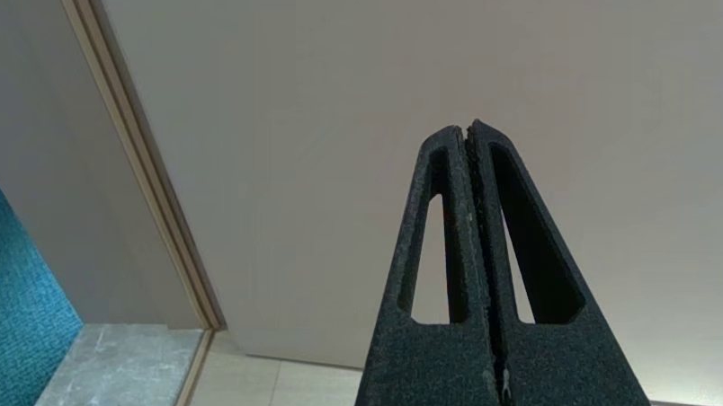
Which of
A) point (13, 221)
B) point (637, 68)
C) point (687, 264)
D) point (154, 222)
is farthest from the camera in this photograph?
point (13, 221)

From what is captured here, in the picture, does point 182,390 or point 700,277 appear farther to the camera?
point 182,390

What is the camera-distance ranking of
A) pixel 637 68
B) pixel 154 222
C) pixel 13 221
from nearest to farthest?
pixel 637 68 < pixel 154 222 < pixel 13 221

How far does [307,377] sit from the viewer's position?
3.220ft

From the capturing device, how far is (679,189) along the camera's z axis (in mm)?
612

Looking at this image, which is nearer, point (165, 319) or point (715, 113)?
point (715, 113)

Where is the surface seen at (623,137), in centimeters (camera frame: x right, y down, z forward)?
(27.7, -6.8, 59.0)

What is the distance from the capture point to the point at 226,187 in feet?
2.584

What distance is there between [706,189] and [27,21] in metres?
0.805

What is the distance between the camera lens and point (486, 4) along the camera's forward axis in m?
0.538

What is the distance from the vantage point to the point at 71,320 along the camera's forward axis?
1.183 metres

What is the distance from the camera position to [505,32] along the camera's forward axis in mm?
551

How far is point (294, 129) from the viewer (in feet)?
2.281

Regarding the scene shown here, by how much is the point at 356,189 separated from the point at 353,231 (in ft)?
0.244

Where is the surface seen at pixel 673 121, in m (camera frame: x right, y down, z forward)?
(0.317, -0.082, 0.564)

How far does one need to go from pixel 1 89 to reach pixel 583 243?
30.54 inches

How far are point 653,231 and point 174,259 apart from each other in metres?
0.688

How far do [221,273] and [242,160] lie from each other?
23.3cm

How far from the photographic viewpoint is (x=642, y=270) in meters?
0.702

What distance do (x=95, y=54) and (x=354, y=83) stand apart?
325 mm

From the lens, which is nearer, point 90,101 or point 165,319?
point 90,101

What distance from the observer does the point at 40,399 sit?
1.024 meters

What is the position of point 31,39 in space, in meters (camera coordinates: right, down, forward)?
(-0.397, -0.200, 0.740)
